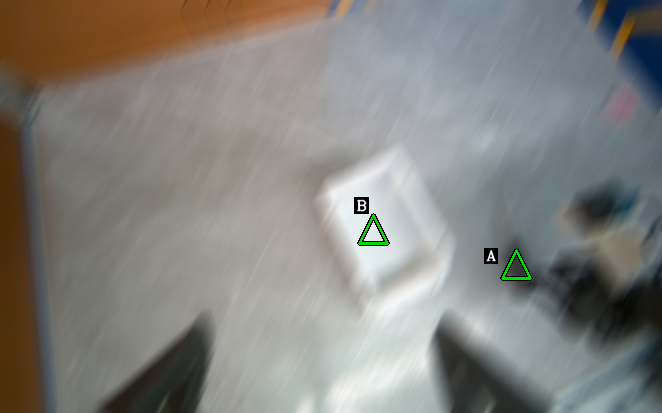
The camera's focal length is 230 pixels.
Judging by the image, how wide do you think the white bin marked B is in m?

0.122 m

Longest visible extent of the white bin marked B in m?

0.182 m

